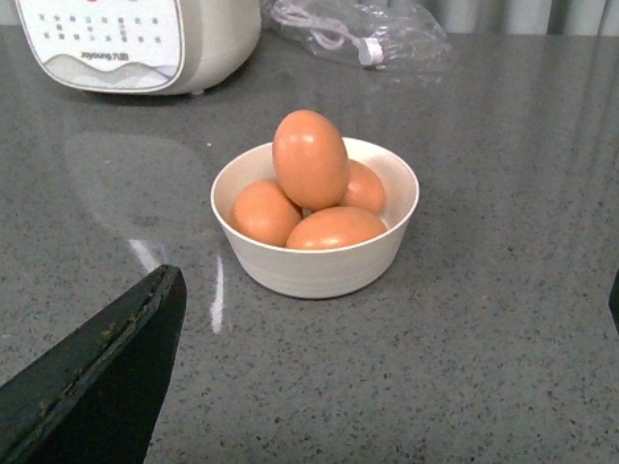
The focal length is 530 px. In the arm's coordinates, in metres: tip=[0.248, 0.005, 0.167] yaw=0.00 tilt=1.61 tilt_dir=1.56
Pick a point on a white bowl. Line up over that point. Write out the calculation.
White bowl: pixel (320, 268)
Where the gripper would land: below the image
Error right in the image ≈ -0.022 m
Error up in the image ≈ 0.133 m
Image right, in the arm's axes = (cos(yaw), sin(yaw)) = (cos(0.00), sin(0.00)) = (1.000, 0.000)
Image up, in the arm's axes = (-sin(yaw), cos(yaw)) = (0.000, 1.000)
Move = error right · image right + error up · image up = -0.022 · (1.000, 0.000) + 0.133 · (0.000, 1.000) = (-0.022, 0.133) m
Target = tip + move = (0.248, 0.005) + (-0.022, 0.133) = (0.226, 0.138) m
Distance to move = √((-0.022)² + 0.133²) = 0.135 m
Lined up already (within 0.02 m)? 0.135 ≥ 0.02, so no
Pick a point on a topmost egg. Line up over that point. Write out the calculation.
Topmost egg: pixel (310, 158)
Where the gripper would land: below the image
Error right in the image ≈ -0.028 m
Error up in the image ≈ 0.179 m
Image right, in the arm's axes = (cos(yaw), sin(yaw)) = (cos(0.00), sin(0.00)) = (1.000, 0.000)
Image up, in the arm's axes = (-sin(yaw), cos(yaw)) = (0.000, 1.000)
Move = error right · image right + error up · image up = -0.028 · (1.000, 0.000) + 0.179 · (0.000, 1.000) = (-0.028, 0.179) m
Target = tip + move = (0.248, 0.005) + (-0.028, 0.179) = (0.220, 0.184) m
Distance to move = √((-0.028)² + 0.179²) = 0.181 m
Lined up already (within 0.02 m)? 0.181 ≥ 0.02, so no
